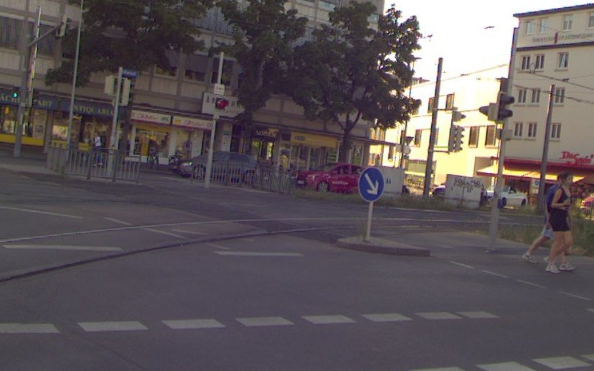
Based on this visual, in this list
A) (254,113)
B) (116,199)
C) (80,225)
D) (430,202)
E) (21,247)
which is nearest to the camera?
(21,247)

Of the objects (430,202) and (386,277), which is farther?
(430,202)

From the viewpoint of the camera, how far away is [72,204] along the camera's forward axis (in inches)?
561

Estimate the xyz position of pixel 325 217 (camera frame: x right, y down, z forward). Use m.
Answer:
(0.75, 0.81, 18.65)

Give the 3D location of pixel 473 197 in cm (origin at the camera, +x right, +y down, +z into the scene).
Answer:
(833, 53, 3325)

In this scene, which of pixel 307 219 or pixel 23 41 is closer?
pixel 307 219

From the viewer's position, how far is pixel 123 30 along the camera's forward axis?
133ft

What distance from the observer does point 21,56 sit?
37.9 metres

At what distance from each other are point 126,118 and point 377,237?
81.9 feet

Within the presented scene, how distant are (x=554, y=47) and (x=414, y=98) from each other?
21261 millimetres

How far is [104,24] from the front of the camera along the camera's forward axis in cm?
3821

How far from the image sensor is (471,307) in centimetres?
827

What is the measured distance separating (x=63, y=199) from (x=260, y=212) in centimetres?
479

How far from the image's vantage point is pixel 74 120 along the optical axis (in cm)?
4629

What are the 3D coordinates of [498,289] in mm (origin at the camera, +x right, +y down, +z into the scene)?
(2805, 1390, 9807)

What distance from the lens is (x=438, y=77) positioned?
31.4 m

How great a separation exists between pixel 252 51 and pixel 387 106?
9.10 m

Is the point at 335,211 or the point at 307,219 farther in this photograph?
the point at 335,211

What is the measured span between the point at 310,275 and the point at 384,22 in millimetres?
36289

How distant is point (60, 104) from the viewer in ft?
129

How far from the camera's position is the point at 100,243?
31.6ft

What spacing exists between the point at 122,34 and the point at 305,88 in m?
11.1

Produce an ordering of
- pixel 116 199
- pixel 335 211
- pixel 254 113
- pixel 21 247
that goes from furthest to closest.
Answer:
pixel 254 113
pixel 335 211
pixel 116 199
pixel 21 247
